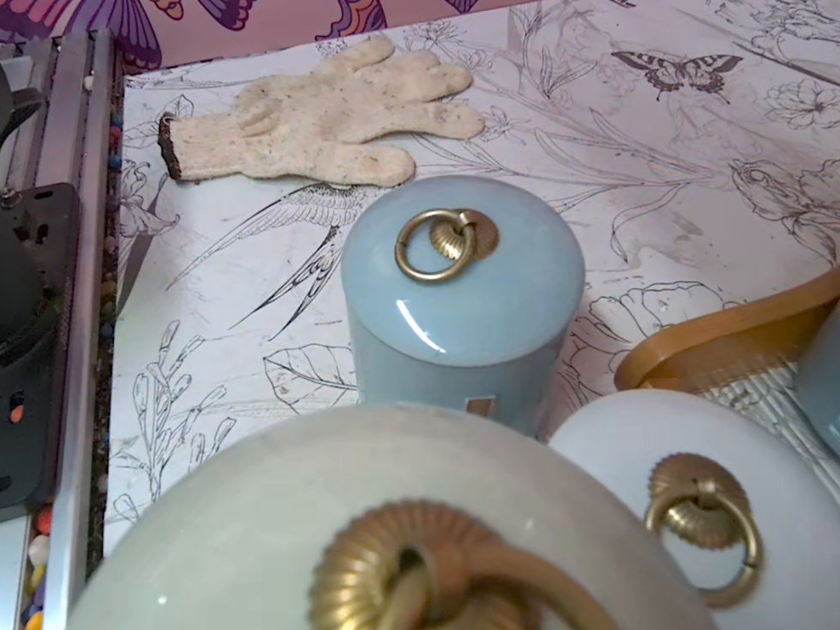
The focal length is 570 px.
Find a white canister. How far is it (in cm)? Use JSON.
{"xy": [689, 464], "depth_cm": 14.2}
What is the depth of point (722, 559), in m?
0.131
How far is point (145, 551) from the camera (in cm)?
6.5
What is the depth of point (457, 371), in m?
0.173
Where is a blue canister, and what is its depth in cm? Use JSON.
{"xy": [462, 261], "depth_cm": 17.3}
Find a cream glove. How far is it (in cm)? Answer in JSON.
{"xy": [304, 123], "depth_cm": 37.7}
